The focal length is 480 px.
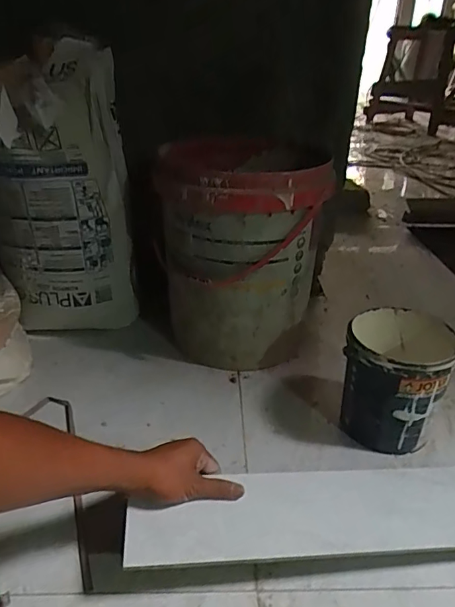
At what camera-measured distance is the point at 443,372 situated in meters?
0.65

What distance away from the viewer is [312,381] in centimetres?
90.0

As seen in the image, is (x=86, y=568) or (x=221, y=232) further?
(x=221, y=232)

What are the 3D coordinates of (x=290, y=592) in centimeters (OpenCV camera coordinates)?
(7.1, 32.4, 54.1)

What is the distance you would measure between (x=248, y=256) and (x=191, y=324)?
0.571ft

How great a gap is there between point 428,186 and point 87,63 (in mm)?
1762

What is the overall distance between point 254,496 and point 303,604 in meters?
0.12

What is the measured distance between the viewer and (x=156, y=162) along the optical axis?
0.91m

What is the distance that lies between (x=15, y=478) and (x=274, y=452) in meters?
0.44

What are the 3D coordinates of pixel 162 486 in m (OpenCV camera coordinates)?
(-0.071, 0.200, 0.528)

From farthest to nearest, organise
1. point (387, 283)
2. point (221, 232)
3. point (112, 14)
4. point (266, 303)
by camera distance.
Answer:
point (387, 283)
point (266, 303)
point (221, 232)
point (112, 14)

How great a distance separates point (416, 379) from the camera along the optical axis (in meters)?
0.64

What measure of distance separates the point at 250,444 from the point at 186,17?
0.67 meters

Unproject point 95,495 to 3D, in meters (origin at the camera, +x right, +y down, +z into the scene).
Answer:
(-0.175, 0.256, 0.642)

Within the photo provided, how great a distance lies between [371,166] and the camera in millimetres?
2342

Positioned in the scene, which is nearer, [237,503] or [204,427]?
[237,503]

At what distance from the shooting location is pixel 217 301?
834mm

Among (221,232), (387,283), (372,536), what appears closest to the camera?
(372,536)

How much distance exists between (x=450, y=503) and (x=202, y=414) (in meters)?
0.37

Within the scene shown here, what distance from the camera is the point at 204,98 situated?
0.98 m

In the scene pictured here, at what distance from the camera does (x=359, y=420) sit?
28.48 inches

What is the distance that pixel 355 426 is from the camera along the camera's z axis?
2.421 ft

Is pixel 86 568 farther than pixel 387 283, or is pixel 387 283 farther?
pixel 387 283
